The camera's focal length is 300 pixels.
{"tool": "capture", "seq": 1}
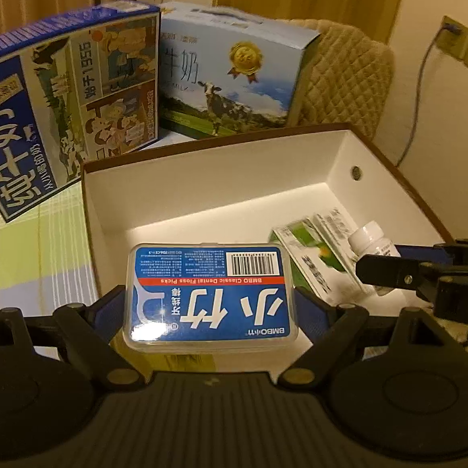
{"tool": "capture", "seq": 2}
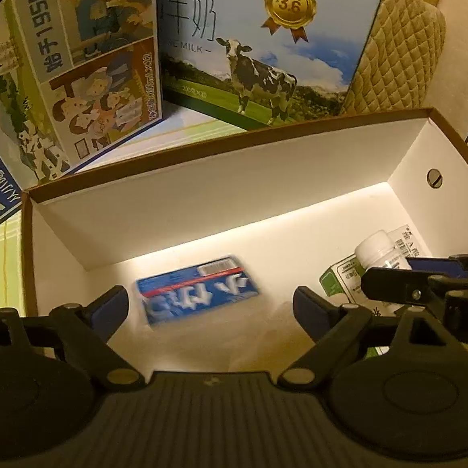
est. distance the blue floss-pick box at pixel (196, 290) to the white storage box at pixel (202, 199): 2.5 inches.
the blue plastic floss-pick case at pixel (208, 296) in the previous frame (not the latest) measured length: 3.1 inches.
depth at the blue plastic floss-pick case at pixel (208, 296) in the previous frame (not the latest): 5.5 inches.
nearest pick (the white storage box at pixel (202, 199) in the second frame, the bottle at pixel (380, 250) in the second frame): The bottle.
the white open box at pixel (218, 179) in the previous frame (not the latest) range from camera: 14.0 inches.
